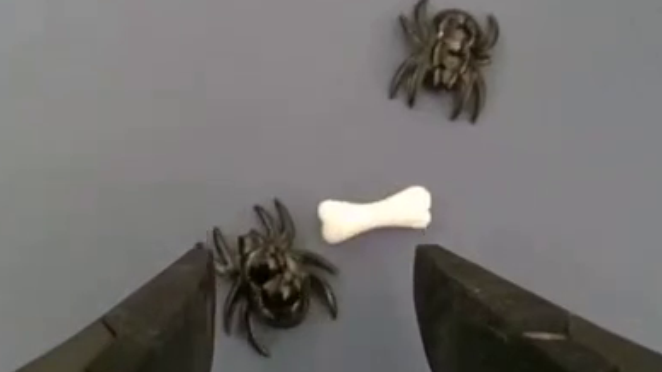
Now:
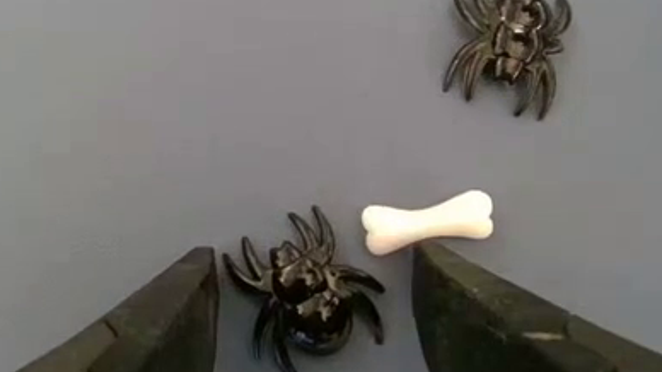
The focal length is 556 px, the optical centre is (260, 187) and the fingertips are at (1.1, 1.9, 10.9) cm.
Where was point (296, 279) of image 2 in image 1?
[260, 263]
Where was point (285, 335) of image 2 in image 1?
[250, 311]
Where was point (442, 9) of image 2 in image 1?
[388, 27]
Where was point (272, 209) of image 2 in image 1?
[238, 202]
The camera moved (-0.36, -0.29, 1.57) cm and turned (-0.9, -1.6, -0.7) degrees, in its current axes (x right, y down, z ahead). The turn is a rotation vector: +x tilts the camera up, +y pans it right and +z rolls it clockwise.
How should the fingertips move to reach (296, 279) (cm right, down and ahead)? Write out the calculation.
Match in image 1: (260, 263)
Lens distortion: small
Without the rotation = (260, 263) rotated by (0.9, 1.6, 0.7) degrees = (275, 254)
Shift in y = 254 - 279 = -25 px
Pixels from centre = 254 - 187 = 67 px
Depth = (focal length * move down - pixels from centre * move ahead) / shift = (556 * (-0.29) - 67 * 1.57) / (-25) = (-161.24 - 105.19) / (-25) = -266.43 / (-25) = 10.7 cm
Right of the camera = (x - centre x) * depth / focal length = (296 - 260) * 10.7 / 556 = 0.7 cm
Down from the camera = (y - centre y) * depth / focal length = (279 - 187) * 10.7 / 556 = 1.8 cm
From the fingertips = (right, down, depth) - fingertips = (0.7, 1.8, 10.7) - (1.1, 1.9, 10.9) = (-0.4, -0.1, -0.2) cm
Between the fingers? yes
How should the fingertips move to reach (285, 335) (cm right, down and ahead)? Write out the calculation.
Match in image 1: (250, 311)
Lens distortion: small
Without the rotation = (250, 311) rotated by (0.9, 1.6, 0.7) degrees = (264, 302)
Shift in y = 302 - 335 = -33 px
Pixels from centre = 302 - 187 = 115 px
Depth = (focal length * move down - pixels from centre * move ahead) / shift = (556 * (-0.29) - 115 * 1.57) / (-33) = (-161.24 - 180.55) / (-33) = -341.79 / (-33) = 10.4 cm
Right of the camera = (x - centre x) * depth / focal length = (285 - 260) * 10.4 / 556 = 0.5 cm
Down from the camera = (y - centre y) * depth / focal length = (335 - 187) * 10.4 / 556 = 2.8 cm
From the fingertips = (right, down, depth) - fingertips = (0.5, 2.8, 10.4) - (1.1, 1.9, 10.9) = (-0.6, 0.9, -0.5) cm
Between the fingers? yes
